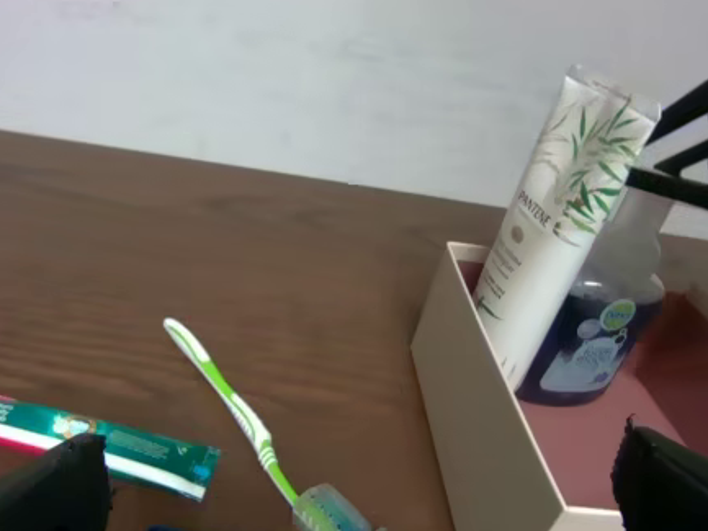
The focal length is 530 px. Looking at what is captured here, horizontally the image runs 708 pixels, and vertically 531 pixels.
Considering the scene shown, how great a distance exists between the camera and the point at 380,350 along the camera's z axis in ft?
1.260

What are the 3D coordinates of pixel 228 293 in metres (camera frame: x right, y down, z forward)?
(-0.095, 0.021, 0.402)

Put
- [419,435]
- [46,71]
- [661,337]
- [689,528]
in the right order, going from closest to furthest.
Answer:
[689,528] < [419,435] < [661,337] < [46,71]

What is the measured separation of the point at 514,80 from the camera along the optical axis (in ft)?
1.897

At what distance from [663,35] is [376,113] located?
0.317 meters

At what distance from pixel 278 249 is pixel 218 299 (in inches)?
3.70

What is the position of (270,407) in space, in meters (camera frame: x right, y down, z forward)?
(-0.050, 0.085, 0.317)

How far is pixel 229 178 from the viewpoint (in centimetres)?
56.7

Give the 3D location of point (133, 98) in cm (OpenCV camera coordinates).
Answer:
(-22.9, -17.3, 54.8)

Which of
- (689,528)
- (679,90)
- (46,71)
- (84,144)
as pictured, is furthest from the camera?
(679,90)

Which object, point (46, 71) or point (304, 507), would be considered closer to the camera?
point (304, 507)

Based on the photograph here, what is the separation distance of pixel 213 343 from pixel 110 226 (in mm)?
167

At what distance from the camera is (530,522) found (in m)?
0.206

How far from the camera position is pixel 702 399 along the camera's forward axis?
355 mm

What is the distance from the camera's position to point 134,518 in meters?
0.243

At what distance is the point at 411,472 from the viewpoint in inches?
11.78

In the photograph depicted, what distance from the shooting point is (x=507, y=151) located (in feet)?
2.042

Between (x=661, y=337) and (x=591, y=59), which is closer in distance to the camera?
(x=661, y=337)

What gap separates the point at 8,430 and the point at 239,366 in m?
0.129

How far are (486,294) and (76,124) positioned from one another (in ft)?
1.558

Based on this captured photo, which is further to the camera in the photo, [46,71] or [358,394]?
[46,71]

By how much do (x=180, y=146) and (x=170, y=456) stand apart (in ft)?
1.319

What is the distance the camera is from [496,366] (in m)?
0.250
